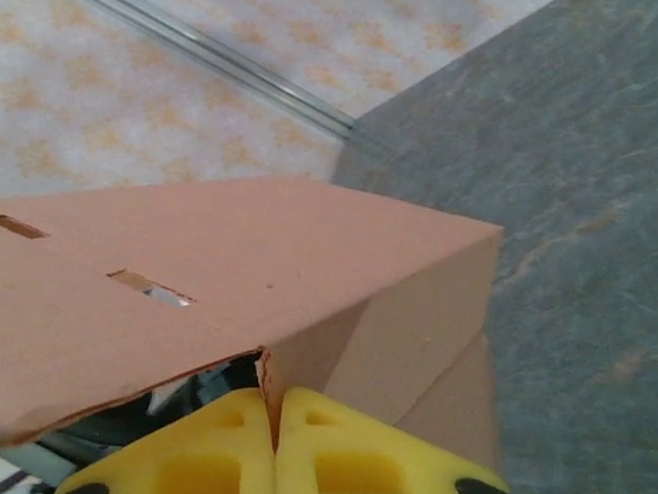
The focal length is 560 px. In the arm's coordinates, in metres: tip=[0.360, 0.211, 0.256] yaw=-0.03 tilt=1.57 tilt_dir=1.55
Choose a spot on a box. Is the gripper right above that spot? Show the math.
Box: at (99, 311)
Going straight down, the gripper lands at: (277, 415)
Gap right in the picture ≈ 0.004 m
Gap up in the picture ≈ 0.001 m
Picture right, in the arm's axes = (cos(yaw), sin(yaw)) = (cos(-0.03), sin(-0.03)) = (1.000, -0.030)
Picture up, in the arm's axes = (-sin(yaw), cos(yaw)) = (0.030, 1.000)
Move = gap right * picture right + gap up * picture up = 0.004 * (1.000, -0.030) + 0.001 * (0.030, 1.000) = (0.004, 0.001) m
Goal = tip + move = (0.360, 0.211) + (0.004, 0.001) = (0.364, 0.212) m
Length of the move = sqrt(0.004^2 + 0.001^2) = 0.004 m
Lined up (within 0.02 m)? 0.004 < 0.02, so yes
